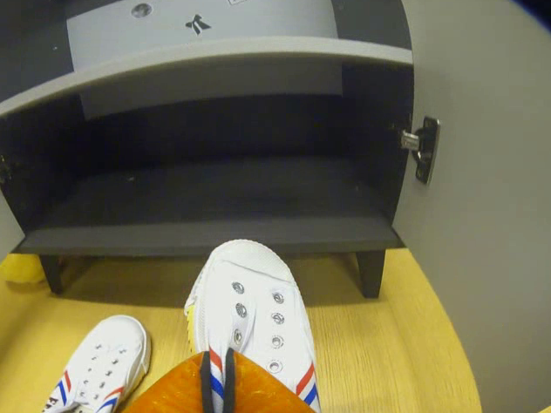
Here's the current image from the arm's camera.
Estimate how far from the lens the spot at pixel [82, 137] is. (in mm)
425 mm

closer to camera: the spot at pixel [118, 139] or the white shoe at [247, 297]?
the white shoe at [247, 297]

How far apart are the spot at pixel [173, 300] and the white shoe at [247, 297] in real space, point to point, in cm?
20.9 cm

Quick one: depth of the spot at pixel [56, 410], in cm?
11.7 cm

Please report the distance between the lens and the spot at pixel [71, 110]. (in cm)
37.6 cm

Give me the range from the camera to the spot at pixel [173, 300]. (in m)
0.318 m

